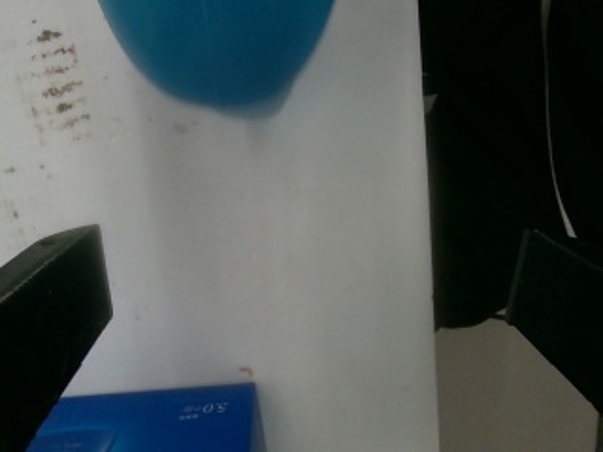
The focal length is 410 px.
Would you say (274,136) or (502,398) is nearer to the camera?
(274,136)

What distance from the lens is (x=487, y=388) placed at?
1.079 m

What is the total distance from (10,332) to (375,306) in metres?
0.267

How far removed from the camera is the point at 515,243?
38.4 cm

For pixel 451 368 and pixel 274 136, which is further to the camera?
pixel 451 368

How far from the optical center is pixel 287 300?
30.0cm

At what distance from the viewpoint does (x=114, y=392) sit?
0.310m

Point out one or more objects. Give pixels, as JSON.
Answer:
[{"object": "bottle", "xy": [219, 48]}]

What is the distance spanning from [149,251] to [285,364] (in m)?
0.133

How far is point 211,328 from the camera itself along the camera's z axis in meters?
0.302

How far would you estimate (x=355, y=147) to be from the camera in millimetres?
277

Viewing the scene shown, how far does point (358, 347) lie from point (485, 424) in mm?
1008

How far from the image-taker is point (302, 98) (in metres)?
0.268

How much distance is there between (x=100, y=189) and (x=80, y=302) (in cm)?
22.0

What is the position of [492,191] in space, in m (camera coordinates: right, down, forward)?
(0.173, -0.032, 0.387)

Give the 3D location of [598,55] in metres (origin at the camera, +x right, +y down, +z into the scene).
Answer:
(0.220, -0.127, 0.323)

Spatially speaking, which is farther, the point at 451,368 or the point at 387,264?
the point at 451,368

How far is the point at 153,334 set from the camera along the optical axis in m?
0.300
